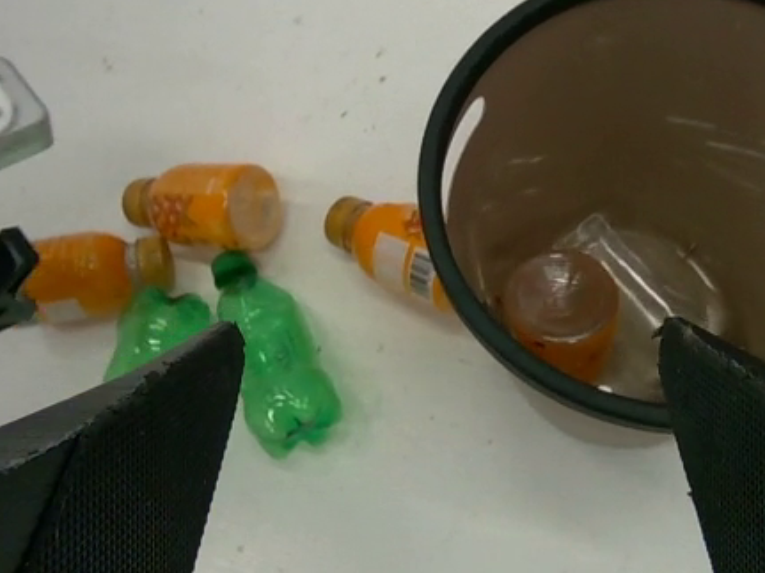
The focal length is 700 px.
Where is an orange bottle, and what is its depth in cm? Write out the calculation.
Location: (91, 274)
Edges: (93, 233), (103, 316)
Apparent span = √((103 - 93)² + (316 - 233)²) = 84 px
Actual span ≈ 6.1 cm
Distance = focal length · actual span / apparent span = 700 · 6.1 / 84 = 50.8 cm
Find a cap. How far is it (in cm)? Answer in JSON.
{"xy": [233, 266], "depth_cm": 51.3}
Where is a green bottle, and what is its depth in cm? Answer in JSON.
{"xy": [291, 407], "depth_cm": 43.8}
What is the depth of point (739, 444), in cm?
10.9
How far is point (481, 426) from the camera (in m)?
0.47
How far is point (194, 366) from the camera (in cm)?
12.4
